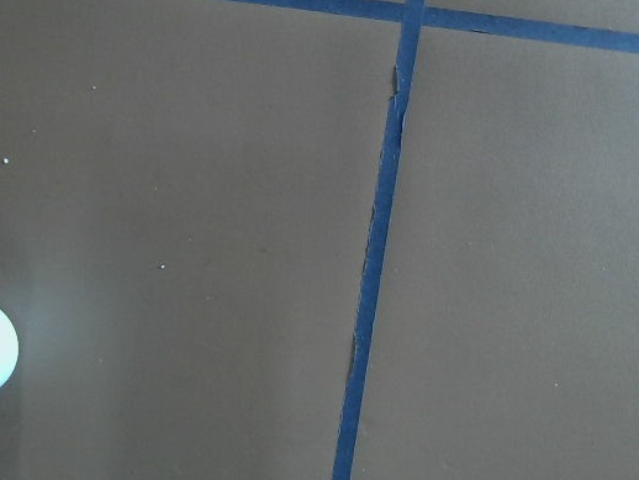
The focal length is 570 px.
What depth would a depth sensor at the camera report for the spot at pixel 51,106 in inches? Maybe 12.5 inches.
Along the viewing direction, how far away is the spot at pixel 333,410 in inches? 12.7 inches, roughly.
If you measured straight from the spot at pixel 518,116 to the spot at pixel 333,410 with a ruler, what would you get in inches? Roughly 7.5 inches in a straight line.
